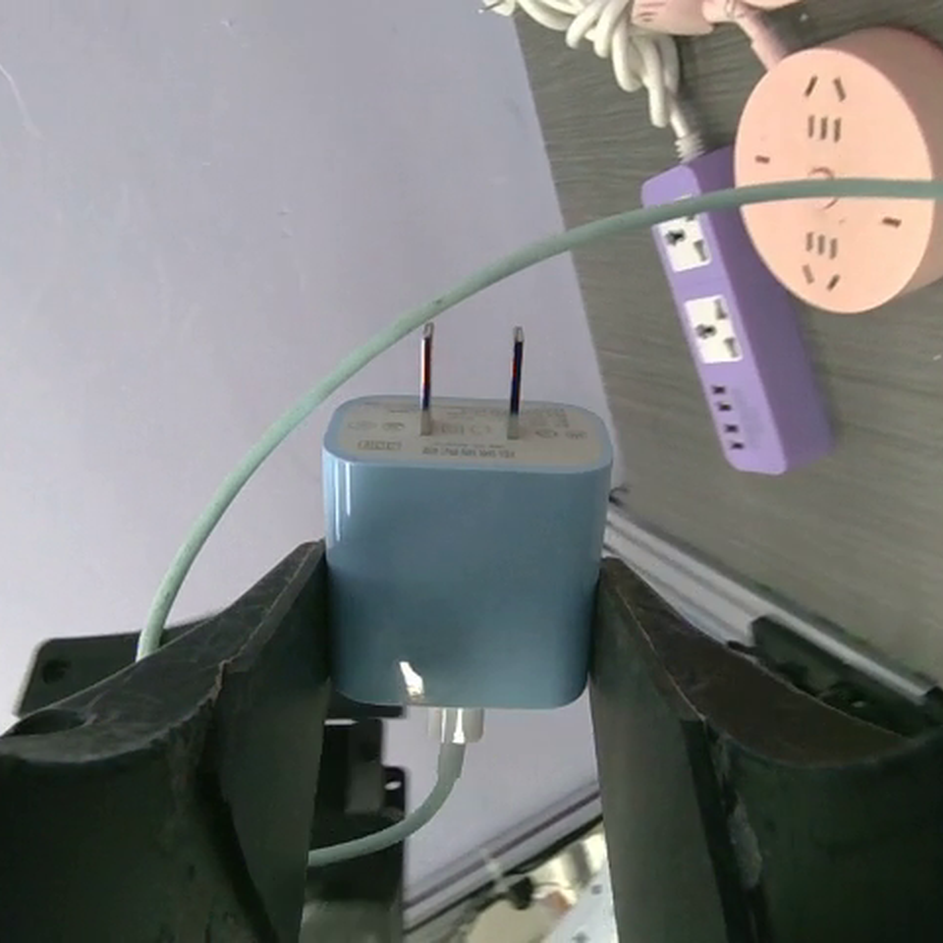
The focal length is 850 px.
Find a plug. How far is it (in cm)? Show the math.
Position in the image: (468, 551)
Endpoints: (462, 704), (468, 399)
Size in the image = √((468 - 462)² + (704 - 399)²) = 305 px
Physical size ≈ 4.8 cm
Depth = focal length × physical size / size in the image = 850 × 4.8 / 305 = 13.4 cm
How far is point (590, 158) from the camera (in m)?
0.52
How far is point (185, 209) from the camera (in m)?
0.56
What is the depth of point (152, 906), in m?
0.06
